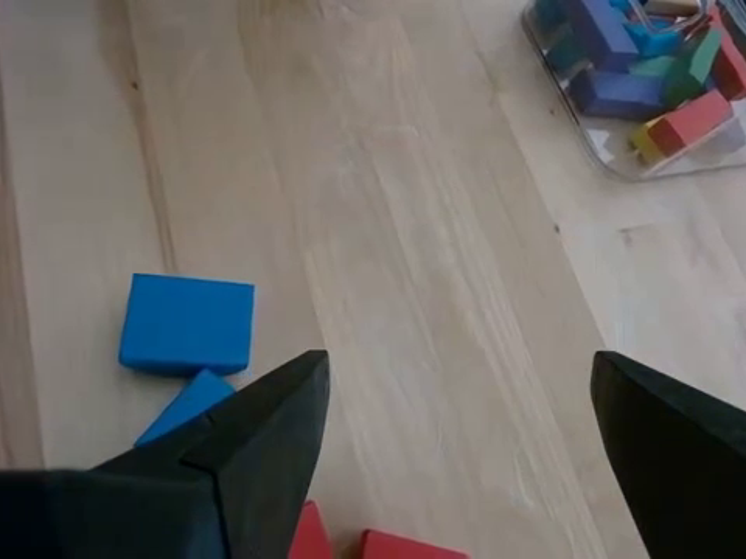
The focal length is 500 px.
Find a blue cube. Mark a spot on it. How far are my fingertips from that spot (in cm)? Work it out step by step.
Where the fingertips would meet: pixel (465, 367), depth ≈ 10.9 cm
Blue cube: pixel (187, 325), depth ≈ 16.1 cm
Ahead = object depth − fingertip depth = 16.1 − 10.9 = 5.2 cm
Right of the fingertips ≈ -8.4 cm
Down from the fingertips ≈ -0.4 cm
Straight-line distance = √(ahead² + right² + down²) = √(5.2² + (-8.4)² + (-0.4)²) = 9.9 cm
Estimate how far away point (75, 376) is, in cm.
16.1
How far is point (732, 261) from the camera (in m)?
0.324
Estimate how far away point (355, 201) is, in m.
0.228
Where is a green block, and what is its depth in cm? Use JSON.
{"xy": [687, 75], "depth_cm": 31.9}
